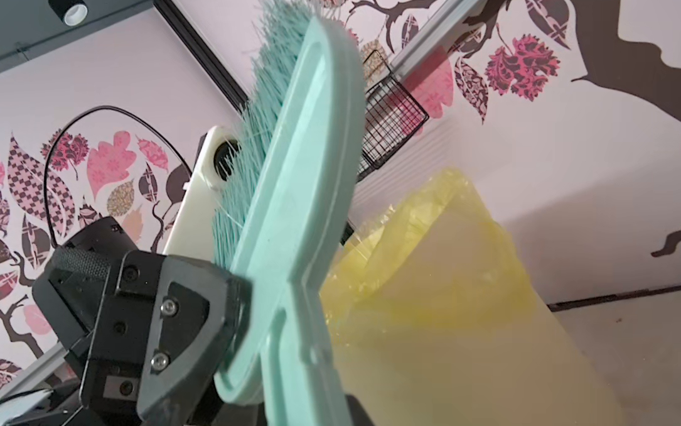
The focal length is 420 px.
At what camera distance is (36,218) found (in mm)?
677

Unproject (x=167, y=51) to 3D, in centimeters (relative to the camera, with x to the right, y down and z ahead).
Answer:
(-40.8, -35.7, 91.4)

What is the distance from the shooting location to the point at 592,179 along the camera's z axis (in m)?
0.638

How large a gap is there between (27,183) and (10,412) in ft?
1.926

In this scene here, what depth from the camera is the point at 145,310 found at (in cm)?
18.8

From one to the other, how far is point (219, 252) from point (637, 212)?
0.604m

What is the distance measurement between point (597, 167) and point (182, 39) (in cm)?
84.1

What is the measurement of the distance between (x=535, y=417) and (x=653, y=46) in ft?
1.285

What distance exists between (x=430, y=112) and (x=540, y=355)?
1.317 ft

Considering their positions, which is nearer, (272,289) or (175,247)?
(272,289)

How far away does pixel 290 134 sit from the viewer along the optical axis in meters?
0.132

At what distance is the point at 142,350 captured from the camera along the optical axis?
188mm

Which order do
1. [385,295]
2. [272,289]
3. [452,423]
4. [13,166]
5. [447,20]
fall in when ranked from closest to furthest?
1. [272,289]
2. [385,295]
3. [452,423]
4. [447,20]
5. [13,166]

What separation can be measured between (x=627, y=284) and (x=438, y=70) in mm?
379

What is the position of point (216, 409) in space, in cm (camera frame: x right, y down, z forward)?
(-4.9, 7.1, 16.4)

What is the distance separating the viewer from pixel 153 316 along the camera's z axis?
0.183 m

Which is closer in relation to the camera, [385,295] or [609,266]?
[385,295]

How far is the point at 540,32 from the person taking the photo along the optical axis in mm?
575

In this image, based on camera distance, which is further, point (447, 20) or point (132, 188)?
point (132, 188)

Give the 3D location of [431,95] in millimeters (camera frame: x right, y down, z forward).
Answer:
(136, -178, 707)

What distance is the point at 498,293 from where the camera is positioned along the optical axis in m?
0.405

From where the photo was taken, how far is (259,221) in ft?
0.472

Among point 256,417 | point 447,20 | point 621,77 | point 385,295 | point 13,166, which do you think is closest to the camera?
point 256,417
